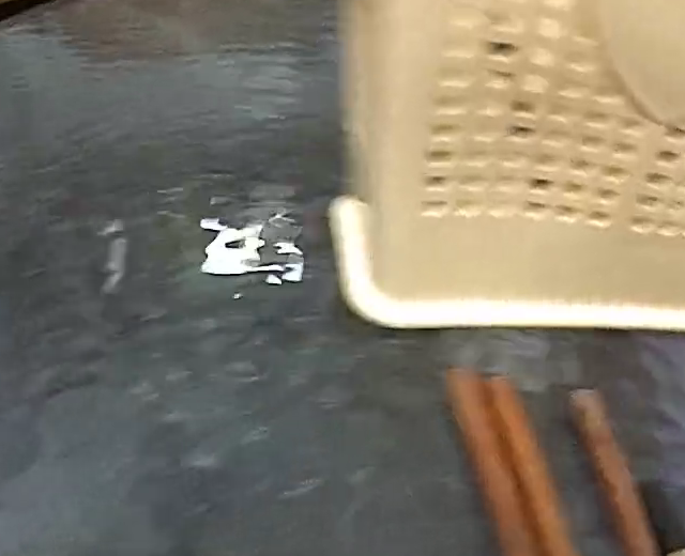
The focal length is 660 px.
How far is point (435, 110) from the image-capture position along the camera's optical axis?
0.463 ft

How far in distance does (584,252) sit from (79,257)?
6.08 inches

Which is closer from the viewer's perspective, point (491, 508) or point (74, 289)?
point (491, 508)

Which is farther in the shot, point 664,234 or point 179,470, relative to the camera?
point 664,234

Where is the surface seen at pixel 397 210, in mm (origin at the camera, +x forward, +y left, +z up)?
(161, -13, 17)

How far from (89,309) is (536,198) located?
128 millimetres

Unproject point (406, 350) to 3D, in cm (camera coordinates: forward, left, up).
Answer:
(17.7, -1.7, -1.9)

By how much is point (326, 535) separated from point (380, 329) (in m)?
0.065

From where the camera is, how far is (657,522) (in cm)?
13.9

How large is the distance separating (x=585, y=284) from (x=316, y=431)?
0.089 meters

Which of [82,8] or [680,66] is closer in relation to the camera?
[680,66]

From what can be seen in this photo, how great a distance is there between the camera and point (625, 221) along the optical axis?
0.544 ft

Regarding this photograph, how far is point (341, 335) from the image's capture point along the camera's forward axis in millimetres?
180

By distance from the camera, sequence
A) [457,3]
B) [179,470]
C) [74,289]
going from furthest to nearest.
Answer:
[74,289], [179,470], [457,3]

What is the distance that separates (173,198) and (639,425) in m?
0.169

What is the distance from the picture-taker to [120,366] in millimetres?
168

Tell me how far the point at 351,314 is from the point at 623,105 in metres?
0.094

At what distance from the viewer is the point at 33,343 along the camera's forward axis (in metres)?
0.174

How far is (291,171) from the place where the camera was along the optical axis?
245 millimetres

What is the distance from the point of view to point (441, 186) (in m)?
0.156

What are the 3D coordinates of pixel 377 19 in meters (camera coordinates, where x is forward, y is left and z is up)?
(0.129, -0.008, 0.055)

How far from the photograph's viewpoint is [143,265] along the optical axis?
200 millimetres

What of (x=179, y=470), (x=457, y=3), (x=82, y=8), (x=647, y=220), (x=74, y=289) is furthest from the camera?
(x=82, y=8)
